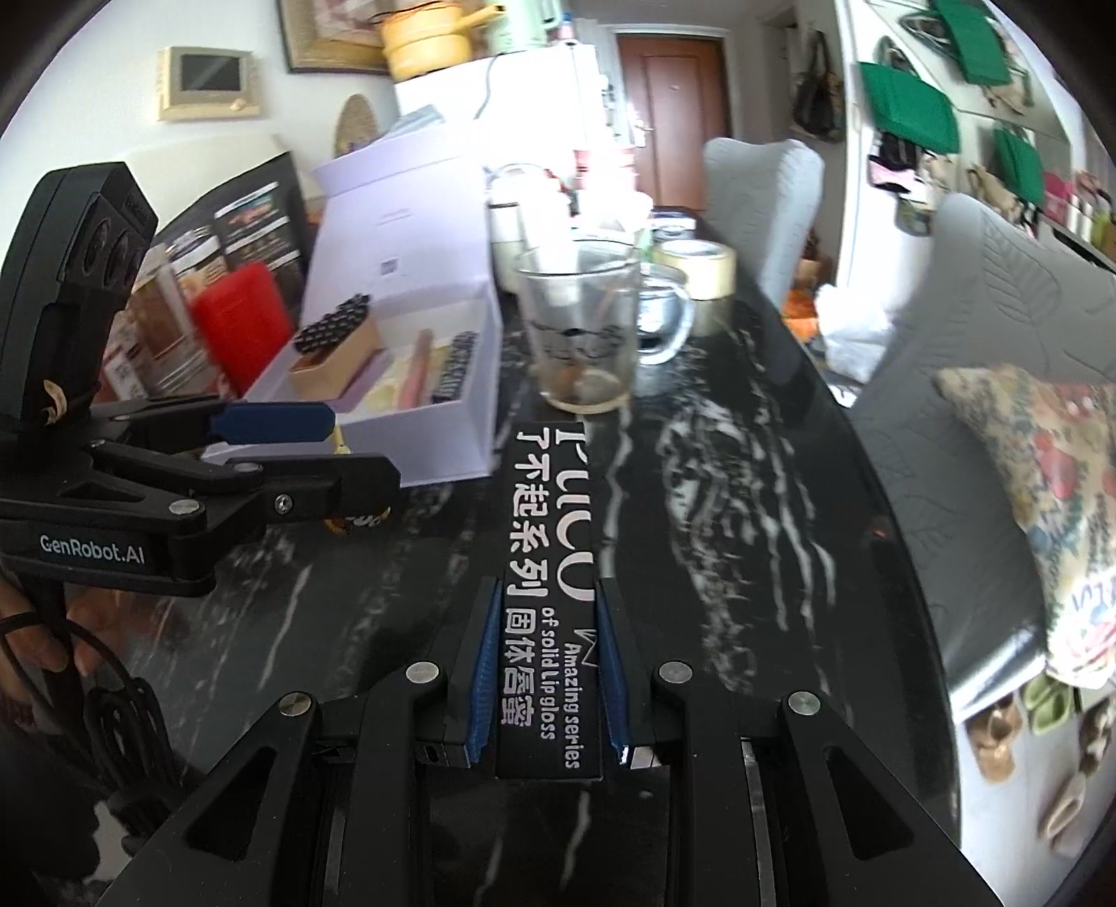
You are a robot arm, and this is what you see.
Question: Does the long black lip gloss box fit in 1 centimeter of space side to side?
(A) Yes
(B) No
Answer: B

